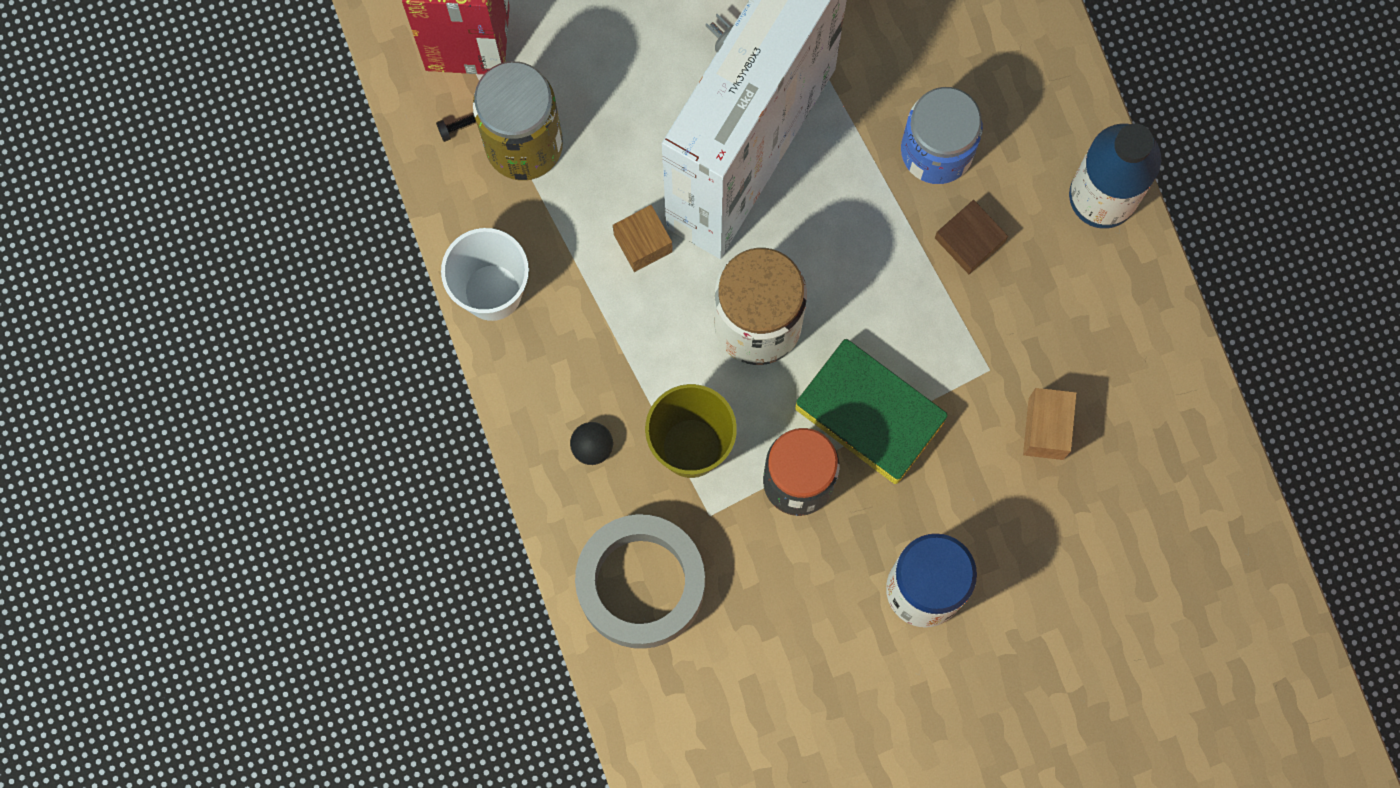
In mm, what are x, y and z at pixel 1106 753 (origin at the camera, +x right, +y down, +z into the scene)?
(344, 305, 2250)

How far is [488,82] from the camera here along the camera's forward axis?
2.207 meters

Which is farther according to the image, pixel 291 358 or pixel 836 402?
pixel 291 358

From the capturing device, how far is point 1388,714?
3191 mm

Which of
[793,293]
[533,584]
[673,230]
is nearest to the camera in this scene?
[793,293]

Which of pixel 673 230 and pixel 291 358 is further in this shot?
pixel 291 358

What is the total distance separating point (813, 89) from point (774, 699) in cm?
52.4

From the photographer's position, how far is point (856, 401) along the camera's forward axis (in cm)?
227.1

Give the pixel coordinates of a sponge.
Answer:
(870, 411)

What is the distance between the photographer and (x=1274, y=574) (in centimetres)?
227.7

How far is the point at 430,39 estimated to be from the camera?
2.266 m

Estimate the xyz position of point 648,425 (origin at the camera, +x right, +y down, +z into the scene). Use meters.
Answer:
(-0.043, 0.026, 2.202)

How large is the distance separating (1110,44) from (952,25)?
3.365 feet

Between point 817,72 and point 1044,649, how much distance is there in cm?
52.8

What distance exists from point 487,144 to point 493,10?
11.5 centimetres

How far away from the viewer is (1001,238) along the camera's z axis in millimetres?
2305

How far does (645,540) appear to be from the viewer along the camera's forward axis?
2.277m

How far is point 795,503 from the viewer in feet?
7.246
